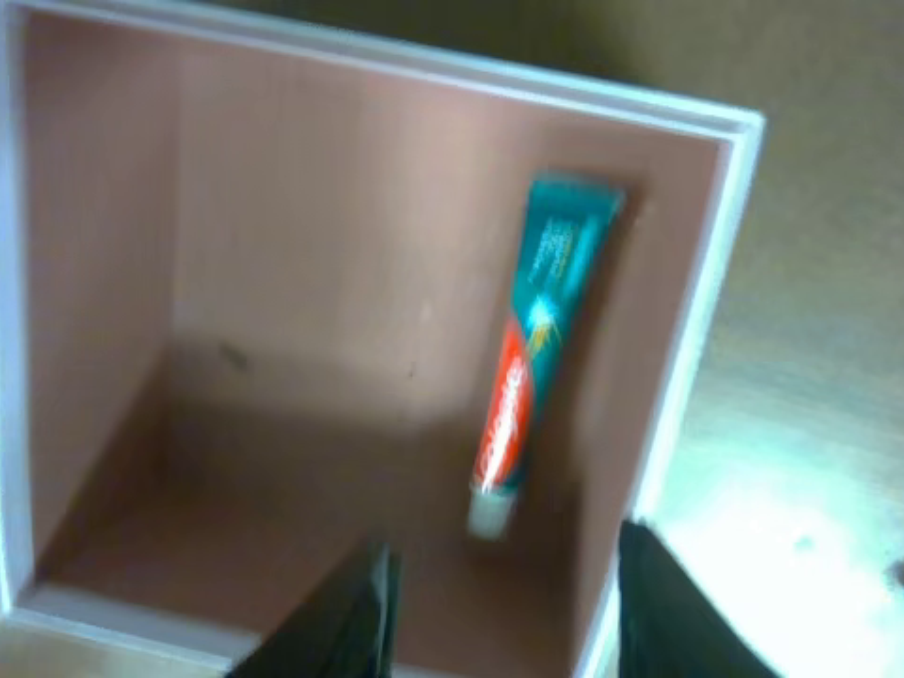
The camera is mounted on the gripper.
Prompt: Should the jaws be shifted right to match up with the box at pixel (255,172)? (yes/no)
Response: No.

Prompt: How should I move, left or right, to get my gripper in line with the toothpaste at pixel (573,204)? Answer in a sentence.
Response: The toothpaste at pixel (573,204) lies to the gripper's right.

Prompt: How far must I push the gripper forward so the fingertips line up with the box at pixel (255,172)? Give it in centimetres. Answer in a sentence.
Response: Measured along the approach axis, the fingertips are short of the box at pixel (255,172) by 18 cm.

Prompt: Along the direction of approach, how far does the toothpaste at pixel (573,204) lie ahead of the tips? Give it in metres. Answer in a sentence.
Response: The remaining forward travel before the fingers are even with the toothpaste at pixel (573,204) is 0.16 m.

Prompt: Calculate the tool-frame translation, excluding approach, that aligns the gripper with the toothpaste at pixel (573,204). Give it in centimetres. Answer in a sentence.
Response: To center the toothpaste at pixel (573,204) on the tool axis, the gripper moves 3 cm to the right and 2 cm up.

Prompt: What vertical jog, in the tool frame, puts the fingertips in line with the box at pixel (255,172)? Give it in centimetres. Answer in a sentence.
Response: For the arm to point straight at the box at pixel (255,172), its up/down shift in the gripper frame is 3 cm up.

